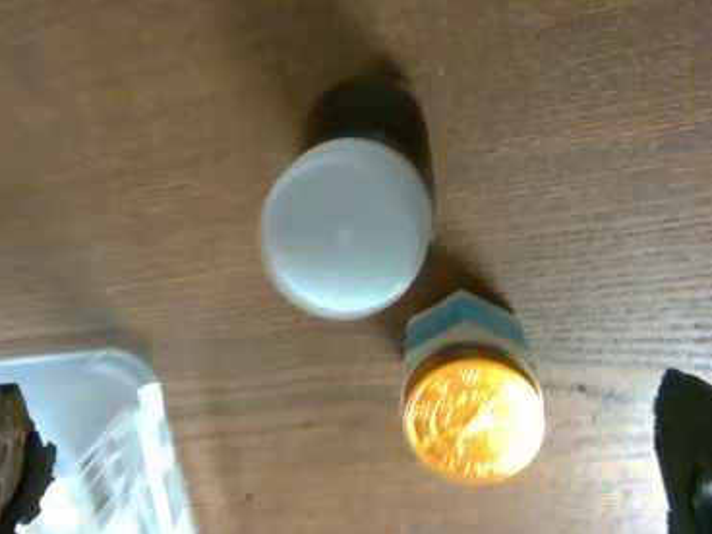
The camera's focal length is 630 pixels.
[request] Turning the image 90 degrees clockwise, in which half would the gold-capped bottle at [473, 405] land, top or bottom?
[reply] bottom
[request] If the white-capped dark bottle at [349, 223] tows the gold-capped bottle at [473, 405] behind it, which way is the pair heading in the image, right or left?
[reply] left
